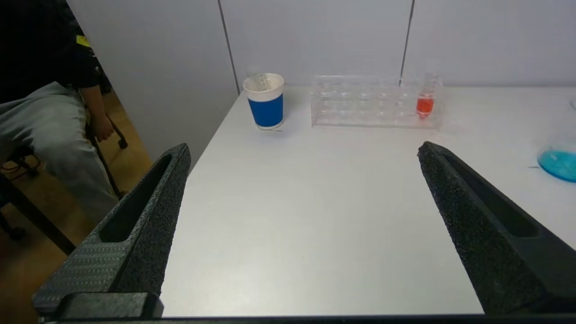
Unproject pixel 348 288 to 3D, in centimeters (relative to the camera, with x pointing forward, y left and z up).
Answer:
(33.9, -7.4, -15.1)

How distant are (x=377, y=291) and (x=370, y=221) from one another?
100 millimetres

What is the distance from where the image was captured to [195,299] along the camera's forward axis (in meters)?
0.35

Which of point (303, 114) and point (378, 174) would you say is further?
point (303, 114)

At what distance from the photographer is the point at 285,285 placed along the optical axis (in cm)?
35.0

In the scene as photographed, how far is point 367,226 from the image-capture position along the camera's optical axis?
402mm

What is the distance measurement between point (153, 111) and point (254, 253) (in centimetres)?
72.2

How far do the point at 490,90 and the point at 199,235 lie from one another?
674 millimetres

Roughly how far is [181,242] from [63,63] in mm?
1076

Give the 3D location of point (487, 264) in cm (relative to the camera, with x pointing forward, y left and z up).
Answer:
(8.0, -5.6, -2.9)

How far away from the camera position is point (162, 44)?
747 millimetres

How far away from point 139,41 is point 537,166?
0.90 meters

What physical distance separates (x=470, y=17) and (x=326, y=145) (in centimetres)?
38.3

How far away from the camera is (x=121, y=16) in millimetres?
714

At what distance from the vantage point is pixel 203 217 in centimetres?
44.5

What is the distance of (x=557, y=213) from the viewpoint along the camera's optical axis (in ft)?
1.26

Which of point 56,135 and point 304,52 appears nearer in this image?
point 304,52

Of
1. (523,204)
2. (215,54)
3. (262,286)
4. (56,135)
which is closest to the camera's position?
(262,286)

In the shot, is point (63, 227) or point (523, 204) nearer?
point (523, 204)

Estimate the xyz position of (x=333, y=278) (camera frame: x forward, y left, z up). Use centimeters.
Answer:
(35.1, -5.9, -14.4)

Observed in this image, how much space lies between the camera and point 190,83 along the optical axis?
821mm

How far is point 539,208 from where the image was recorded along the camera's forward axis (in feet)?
1.29

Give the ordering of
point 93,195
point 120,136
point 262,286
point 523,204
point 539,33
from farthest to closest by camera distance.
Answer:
1. point 120,136
2. point 93,195
3. point 539,33
4. point 523,204
5. point 262,286
